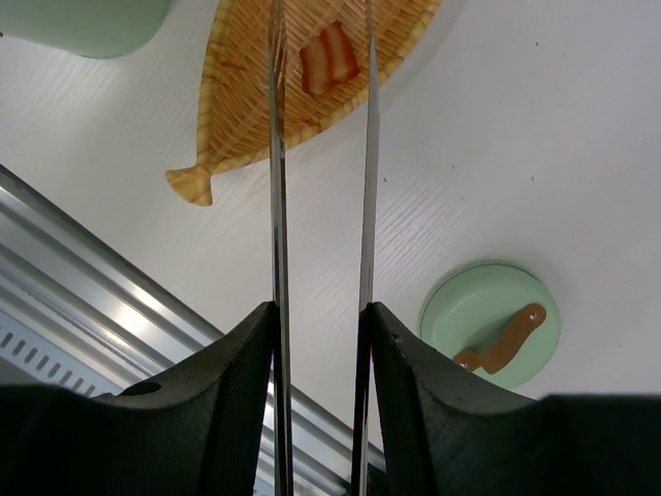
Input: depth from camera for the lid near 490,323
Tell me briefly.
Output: About 30.4 centimeters from the camera.
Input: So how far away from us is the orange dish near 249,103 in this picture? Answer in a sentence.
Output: It's about 26.1 centimeters away.
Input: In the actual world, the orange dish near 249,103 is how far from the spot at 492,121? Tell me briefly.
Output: Just about 16.7 centimeters.
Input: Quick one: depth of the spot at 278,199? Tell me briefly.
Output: 29.6 centimeters from the camera.
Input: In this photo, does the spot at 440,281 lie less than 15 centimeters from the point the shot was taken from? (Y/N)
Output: N
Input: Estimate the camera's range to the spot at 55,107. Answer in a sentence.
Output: It's roughly 27.7 centimeters from the lens.
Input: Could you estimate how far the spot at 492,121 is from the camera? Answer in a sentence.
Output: I'd say 28.2 centimeters.
